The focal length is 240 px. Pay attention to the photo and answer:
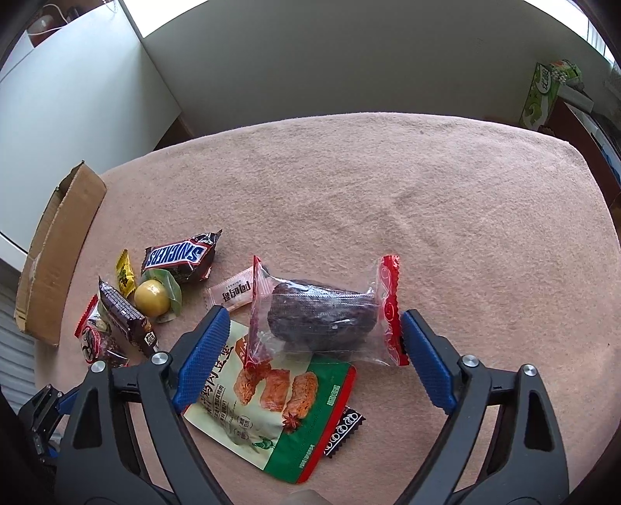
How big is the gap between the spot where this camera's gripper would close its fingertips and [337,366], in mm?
35

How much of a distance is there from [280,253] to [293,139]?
0.110 m

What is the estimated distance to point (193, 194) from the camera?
0.630ft

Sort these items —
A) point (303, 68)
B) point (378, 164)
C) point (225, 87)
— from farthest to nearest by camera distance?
1. point (225, 87)
2. point (303, 68)
3. point (378, 164)

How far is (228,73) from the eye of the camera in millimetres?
512

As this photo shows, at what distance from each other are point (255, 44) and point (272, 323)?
64.9cm

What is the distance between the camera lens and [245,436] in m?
0.092

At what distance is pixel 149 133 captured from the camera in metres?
0.519

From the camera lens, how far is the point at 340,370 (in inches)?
4.04

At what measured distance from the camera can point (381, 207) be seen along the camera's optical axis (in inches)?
5.78

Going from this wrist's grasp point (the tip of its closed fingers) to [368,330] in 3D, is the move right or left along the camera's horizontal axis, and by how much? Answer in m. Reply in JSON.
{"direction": "right", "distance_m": 0.025}

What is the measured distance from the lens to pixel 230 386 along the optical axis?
0.100 metres

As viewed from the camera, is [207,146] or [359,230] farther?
[207,146]

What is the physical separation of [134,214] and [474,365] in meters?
0.299

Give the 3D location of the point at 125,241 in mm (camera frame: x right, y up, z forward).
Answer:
(-189, 4, 190)

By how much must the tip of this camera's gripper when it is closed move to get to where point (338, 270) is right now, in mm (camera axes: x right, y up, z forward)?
(14, 22, 5)

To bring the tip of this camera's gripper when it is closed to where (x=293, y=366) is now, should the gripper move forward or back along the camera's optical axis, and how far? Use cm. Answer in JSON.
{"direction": "back", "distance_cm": 2.5}

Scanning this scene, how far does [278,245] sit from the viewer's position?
15.0 centimetres

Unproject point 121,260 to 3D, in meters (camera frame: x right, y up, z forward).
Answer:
(-0.177, -0.014, 0.171)

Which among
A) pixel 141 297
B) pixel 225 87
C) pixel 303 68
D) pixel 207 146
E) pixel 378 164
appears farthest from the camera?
pixel 225 87

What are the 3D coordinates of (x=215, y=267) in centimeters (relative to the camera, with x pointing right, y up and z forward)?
(-6.5, -1.5, 15.3)

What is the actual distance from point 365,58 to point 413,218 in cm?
55.0

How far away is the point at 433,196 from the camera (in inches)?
5.62

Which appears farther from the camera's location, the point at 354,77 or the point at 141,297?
the point at 354,77

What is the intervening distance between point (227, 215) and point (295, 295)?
0.097 m

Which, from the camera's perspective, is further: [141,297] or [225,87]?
[225,87]

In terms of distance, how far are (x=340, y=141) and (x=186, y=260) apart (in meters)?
0.147
